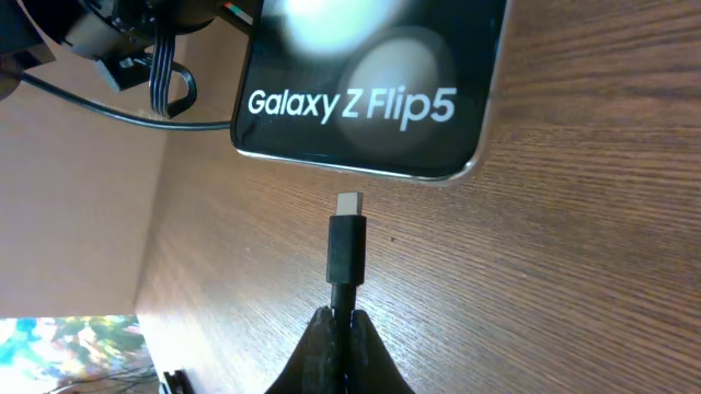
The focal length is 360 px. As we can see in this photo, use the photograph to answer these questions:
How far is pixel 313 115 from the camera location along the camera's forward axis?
0.288ft

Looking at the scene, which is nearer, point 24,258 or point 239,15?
point 239,15

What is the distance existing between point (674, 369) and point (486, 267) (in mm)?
69

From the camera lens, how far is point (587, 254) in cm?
13.4

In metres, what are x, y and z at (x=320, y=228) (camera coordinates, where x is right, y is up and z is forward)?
(-0.021, -0.025, 0.273)

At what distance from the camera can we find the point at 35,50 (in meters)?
0.143

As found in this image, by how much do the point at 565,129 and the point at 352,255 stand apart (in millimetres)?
111

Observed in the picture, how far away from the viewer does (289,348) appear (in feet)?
0.915

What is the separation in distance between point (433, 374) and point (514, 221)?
3.40 inches

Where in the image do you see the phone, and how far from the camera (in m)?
[372,88], 0.080 m

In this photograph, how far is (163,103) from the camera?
6.48 inches

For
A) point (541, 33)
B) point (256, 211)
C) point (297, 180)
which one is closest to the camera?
point (541, 33)

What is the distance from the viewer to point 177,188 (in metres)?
0.626

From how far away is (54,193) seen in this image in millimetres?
669

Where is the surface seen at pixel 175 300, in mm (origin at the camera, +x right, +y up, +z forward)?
(-259, -158, 534)

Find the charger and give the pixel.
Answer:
(347, 257)

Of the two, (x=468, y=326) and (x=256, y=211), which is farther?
(x=256, y=211)

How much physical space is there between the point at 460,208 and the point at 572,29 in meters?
0.092

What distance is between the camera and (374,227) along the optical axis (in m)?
0.227
